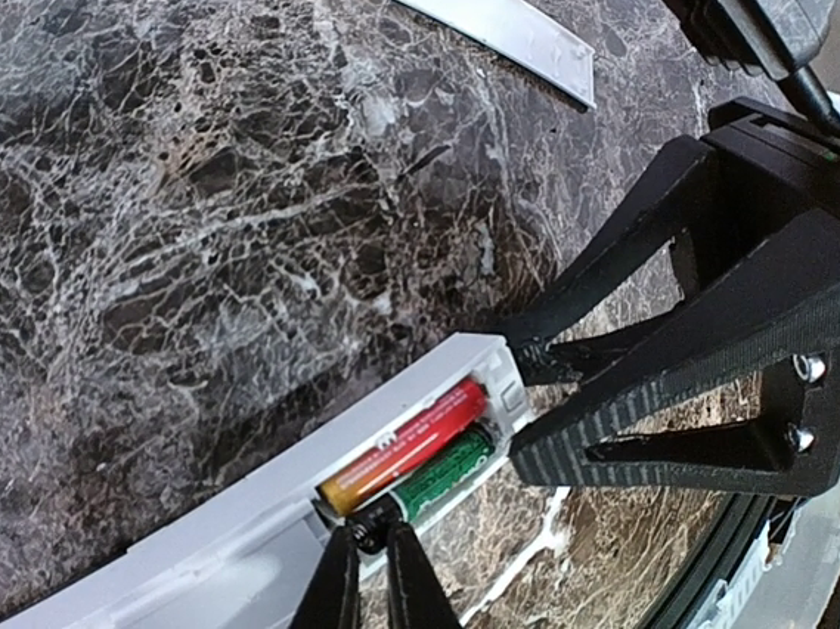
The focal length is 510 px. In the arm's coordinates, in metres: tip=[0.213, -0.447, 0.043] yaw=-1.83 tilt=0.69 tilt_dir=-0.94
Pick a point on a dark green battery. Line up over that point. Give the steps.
Dark green battery: pixel (468, 452)
Going straight down, the gripper lands at: (322, 504)
Error right in the image ≈ 0.027 m
Error up in the image ≈ 0.015 m
Image right, in the arm's axes = (cos(yaw), sin(yaw)) = (cos(-1.83), sin(-1.83)) = (-0.256, -0.967)
Image up, in the arm's axes = (-sin(yaw), cos(yaw)) = (0.967, -0.256)
Move = error right · image right + error up · image up = 0.027 · (-0.256, -0.967) + 0.015 · (0.967, -0.256) = (0.008, -0.030) m
Target = tip + move = (0.213, -0.447) + (0.008, -0.030) = (0.221, -0.477) m
Length of the move = √(0.008² + (-0.030)²) = 0.031 m
Lined up before moving (within 0.02 m)? 0.031 ≥ 0.02, so no
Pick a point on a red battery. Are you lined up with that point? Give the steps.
Red battery: pixel (425, 433)
Going straight down, the gripper lands at: (322, 504)
Error right in the image ≈ 0.016 m
Error up in the image ≈ 0.021 m
Image right, in the arm's axes = (cos(yaw), sin(yaw)) = (cos(-1.83), sin(-1.83)) = (-0.256, -0.967)
Image up, in the arm's axes = (-sin(yaw), cos(yaw)) = (0.967, -0.256)
Move = error right · image right + error up · image up = 0.016 · (-0.256, -0.967) + 0.021 · (0.967, -0.256) = (0.016, -0.021) m
Target = tip + move = (0.213, -0.447) + (0.016, -0.021) = (0.229, -0.468) m
Length of the move = √(0.016² + (-0.021)²) = 0.026 m
Lined up (within 0.02 m)? 0.026 ≥ 0.02, so no
